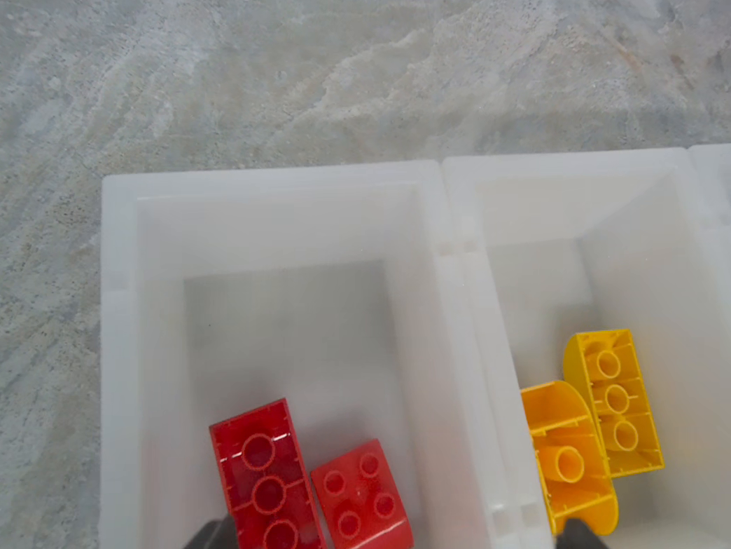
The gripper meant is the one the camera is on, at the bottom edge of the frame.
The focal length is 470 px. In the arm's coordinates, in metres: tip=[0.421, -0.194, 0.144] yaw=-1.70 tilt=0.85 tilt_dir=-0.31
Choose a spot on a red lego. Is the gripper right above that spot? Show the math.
Red lego: at (268, 496)
Spot straight below the gripper: (339, 506)
Error right in the image ≈ -0.029 m
Error up in the image ≈ 0.004 m
Image right, in the arm's axes = (cos(yaw), sin(yaw)) = (cos(-1.70), sin(-1.70)) = (-0.129, -0.992)
Image up, in the arm's axes = (-sin(yaw), cos(yaw)) = (0.992, -0.129)
Move = error right × image right + error up × image up = -0.029 × (-0.129, -0.992) + 0.004 × (0.992, -0.129) = (0.008, 0.028) m
Goal = tip + move = (0.421, -0.194) + (0.008, 0.028) = (0.429, -0.166) m
Distance to move = √(0.008² + 0.028²) = 0.029 m
Lined up (within 0.02 m)? 0.029 ≥ 0.02, so no
